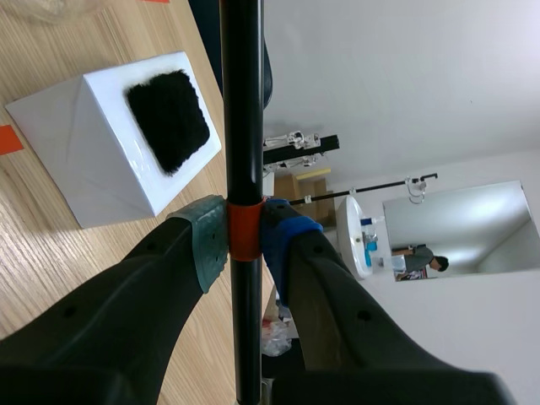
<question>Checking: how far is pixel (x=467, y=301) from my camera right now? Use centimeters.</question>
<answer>213.1 cm.</answer>
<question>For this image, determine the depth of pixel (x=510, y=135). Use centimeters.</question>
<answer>209.5 cm.</answer>
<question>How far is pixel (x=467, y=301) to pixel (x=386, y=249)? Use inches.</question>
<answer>23.5 in.</answer>
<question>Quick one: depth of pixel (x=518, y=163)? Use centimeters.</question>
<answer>227.9 cm.</answer>
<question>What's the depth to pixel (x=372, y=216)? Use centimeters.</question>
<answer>252.4 cm.</answer>
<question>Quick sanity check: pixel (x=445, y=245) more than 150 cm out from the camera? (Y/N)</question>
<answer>Y.</answer>
